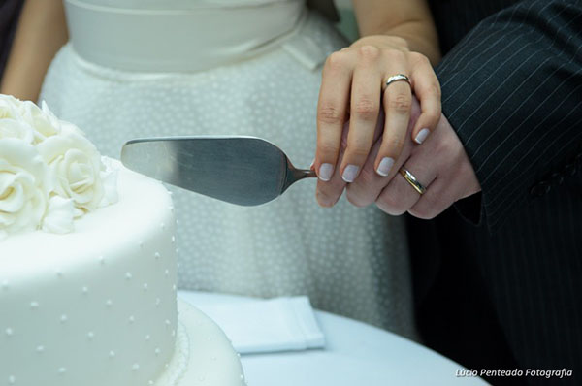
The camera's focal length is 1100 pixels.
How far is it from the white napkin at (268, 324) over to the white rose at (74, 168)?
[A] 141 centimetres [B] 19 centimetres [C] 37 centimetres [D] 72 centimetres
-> [C] 37 centimetres
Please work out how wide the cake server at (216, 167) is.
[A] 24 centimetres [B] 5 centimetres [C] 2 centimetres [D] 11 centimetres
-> [B] 5 centimetres
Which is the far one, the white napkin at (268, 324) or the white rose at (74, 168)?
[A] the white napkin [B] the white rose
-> [A] the white napkin
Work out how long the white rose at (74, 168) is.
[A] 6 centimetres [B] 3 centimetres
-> [A] 6 centimetres
